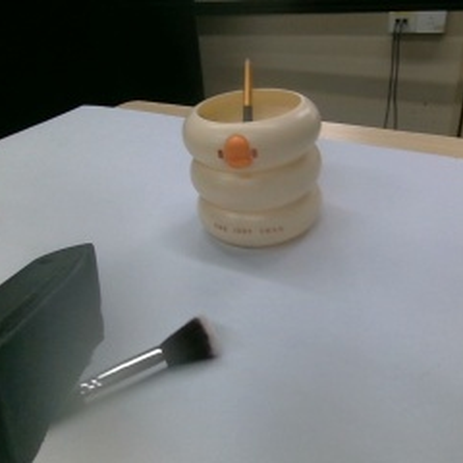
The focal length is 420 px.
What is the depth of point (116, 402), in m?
0.224
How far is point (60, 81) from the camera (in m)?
1.238
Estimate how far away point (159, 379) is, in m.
0.235
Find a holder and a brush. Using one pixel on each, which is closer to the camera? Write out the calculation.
Holder: pixel (253, 168), depth ≈ 28.1 cm
Brush: pixel (161, 355), depth ≈ 23.5 cm
Depths: 23.5 < 28.1
Closer: brush
